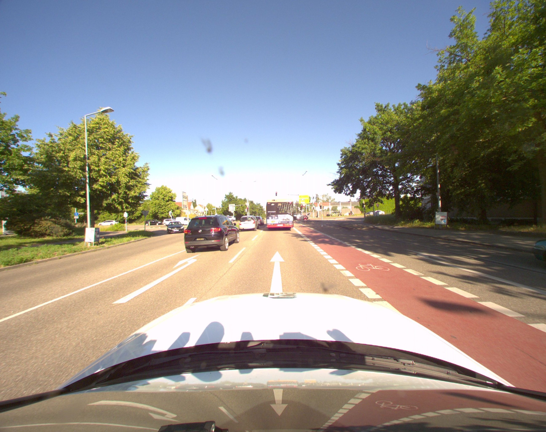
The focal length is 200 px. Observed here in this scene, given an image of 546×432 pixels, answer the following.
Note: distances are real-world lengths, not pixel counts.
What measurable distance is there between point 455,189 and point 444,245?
8.57 meters

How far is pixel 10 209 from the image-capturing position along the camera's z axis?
19691 millimetres

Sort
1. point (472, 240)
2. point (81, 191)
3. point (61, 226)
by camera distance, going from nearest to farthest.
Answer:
point (472, 240), point (81, 191), point (61, 226)

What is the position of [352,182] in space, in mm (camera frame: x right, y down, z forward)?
(7882, -3357, 21328)

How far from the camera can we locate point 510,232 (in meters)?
10.00

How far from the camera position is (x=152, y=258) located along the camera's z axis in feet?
27.9

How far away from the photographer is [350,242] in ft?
35.7

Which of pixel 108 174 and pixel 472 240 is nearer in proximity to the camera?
pixel 472 240

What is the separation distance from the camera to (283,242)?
11.3m

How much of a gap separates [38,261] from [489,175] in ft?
83.8

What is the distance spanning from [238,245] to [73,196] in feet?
36.4

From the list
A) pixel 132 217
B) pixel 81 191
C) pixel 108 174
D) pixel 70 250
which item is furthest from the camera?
pixel 132 217

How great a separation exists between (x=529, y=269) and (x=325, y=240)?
7737 mm

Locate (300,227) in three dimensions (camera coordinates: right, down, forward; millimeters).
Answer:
(2766, 1446, 24210)

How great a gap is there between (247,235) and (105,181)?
33.4 feet

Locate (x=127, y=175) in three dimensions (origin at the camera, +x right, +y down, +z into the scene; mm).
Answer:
(-11179, -2909, 15264)

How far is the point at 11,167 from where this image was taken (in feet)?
44.4

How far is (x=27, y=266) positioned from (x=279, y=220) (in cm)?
1503

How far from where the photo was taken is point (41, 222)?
17.7 meters

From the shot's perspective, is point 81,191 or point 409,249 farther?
point 81,191

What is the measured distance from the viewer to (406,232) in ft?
45.7

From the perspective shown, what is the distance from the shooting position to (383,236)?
13.2 metres

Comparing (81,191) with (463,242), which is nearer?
(463,242)
